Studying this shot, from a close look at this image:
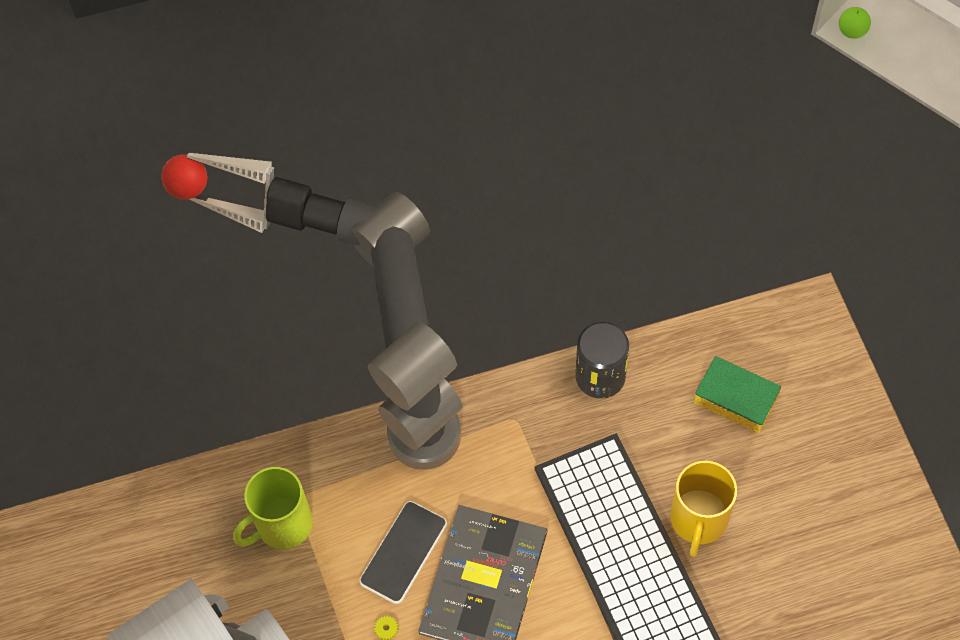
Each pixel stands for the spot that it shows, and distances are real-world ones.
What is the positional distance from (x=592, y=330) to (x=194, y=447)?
1117mm

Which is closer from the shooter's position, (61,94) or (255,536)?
(255,536)

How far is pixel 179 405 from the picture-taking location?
3.175 m

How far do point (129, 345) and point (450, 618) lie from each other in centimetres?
127.0

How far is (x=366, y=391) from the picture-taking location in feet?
10.422

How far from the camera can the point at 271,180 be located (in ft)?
7.698

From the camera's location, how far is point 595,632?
2.215 metres

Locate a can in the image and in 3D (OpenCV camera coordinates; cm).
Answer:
[601, 360], at (17.1, 5.7, 228.2)

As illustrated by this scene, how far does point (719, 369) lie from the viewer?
235.3 centimetres

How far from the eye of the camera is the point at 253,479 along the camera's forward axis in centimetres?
221.2

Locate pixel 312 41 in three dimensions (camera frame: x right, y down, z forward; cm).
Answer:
(-36.9, -61.4, 356.8)

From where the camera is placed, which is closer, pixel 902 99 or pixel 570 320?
pixel 570 320

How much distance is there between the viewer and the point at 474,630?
2206mm

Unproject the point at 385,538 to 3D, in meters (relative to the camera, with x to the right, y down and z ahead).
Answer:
(-0.133, 0.307, 2.277)

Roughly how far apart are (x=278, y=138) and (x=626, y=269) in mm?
799

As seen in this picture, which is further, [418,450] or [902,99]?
[902,99]

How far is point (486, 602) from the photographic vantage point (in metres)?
2.223

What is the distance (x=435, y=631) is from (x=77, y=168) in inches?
64.59

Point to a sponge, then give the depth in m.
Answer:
[737, 394], 2.334 m
